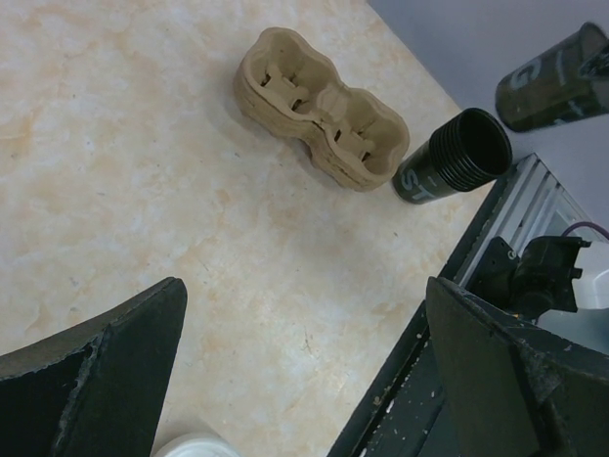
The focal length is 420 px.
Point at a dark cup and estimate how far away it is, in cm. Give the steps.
Location: (462, 159)
Edge pixels: (434, 131), (466, 191)
Span in the image = √((466 - 434)² + (191 - 131)²) = 68 px
Actual span ≈ 8.1 cm
Depth = focal length × actual span / span in the image = 420 × 8.1 / 68 = 50.0 cm
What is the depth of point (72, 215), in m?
0.408
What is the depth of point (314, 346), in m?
0.480
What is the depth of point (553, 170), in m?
0.767
